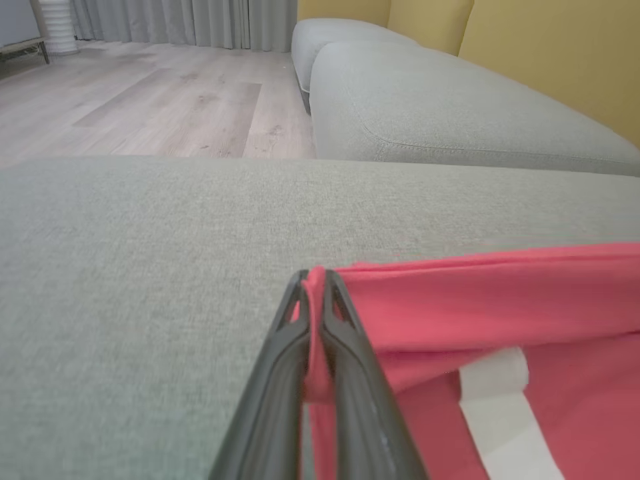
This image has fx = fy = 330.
* **the yellow backrest located at (621,67) camera distance:** 69.3 centimeters
* **the wood floor located at (121,99) distance from viewpoint:** 160.6 centimeters
* **proximity winner the spot at pixel (593,177) vs the spot at pixel (469,236):** The spot at pixel (469,236)
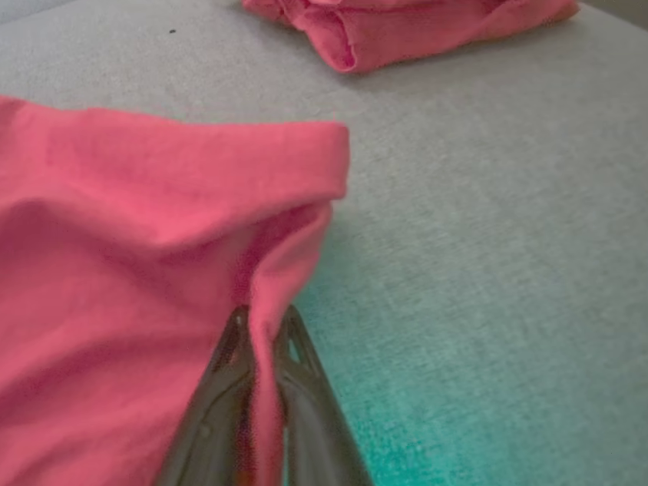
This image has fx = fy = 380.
* **the spot at pixel (442,345) camera distance:** 11.5 centimeters
* **the spot at pixel (477,166) distance from viewpoint:** 16.2 centimeters
* **proximity winner the spot at pixel (405,197) vs the spot at pixel (319,25):** The spot at pixel (405,197)
